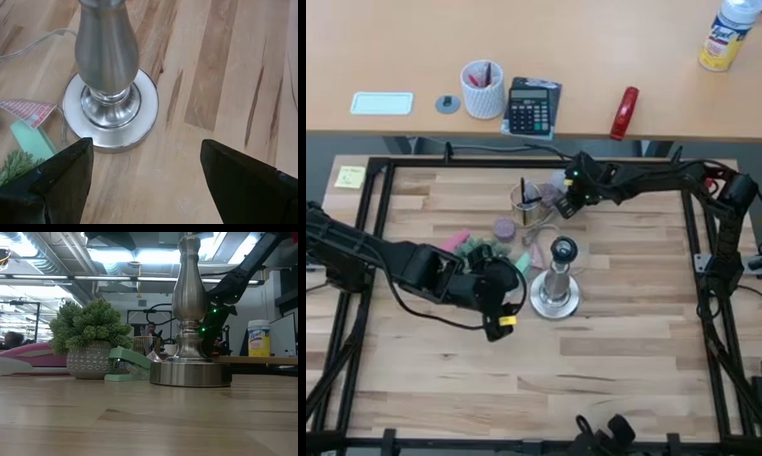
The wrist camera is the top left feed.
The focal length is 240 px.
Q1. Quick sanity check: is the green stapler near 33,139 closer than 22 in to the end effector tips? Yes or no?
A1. Yes

